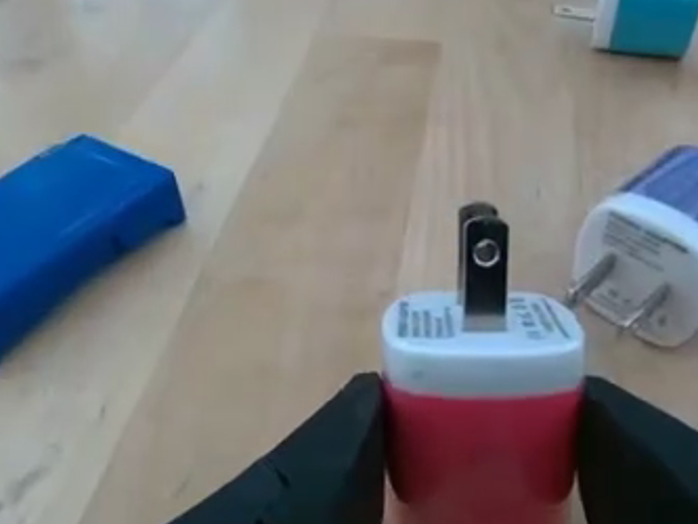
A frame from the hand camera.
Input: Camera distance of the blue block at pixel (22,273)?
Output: 0.144 m
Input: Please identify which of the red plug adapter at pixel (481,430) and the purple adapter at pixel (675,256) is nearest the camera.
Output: the red plug adapter
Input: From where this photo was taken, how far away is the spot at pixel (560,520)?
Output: 0.098 m
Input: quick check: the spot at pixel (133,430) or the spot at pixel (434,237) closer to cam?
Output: the spot at pixel (133,430)
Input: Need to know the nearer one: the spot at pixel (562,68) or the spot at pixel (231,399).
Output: the spot at pixel (231,399)
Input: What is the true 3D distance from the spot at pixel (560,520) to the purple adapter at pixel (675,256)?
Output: 0.059 m
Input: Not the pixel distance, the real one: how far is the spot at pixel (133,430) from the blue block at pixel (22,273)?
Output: 0.041 m
